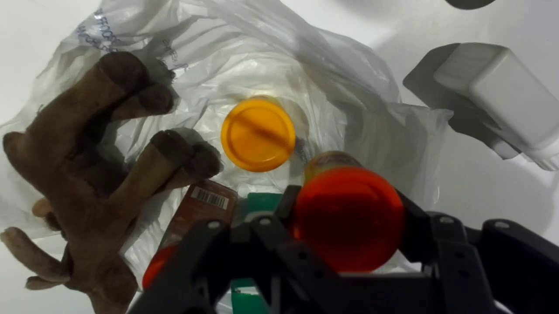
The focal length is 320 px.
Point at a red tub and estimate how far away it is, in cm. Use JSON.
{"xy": [349, 222], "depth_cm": 14.2}
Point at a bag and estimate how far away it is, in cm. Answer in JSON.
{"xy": [262, 57], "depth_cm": 23.9}
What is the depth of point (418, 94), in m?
0.261
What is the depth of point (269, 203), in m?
0.273
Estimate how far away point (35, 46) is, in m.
0.246
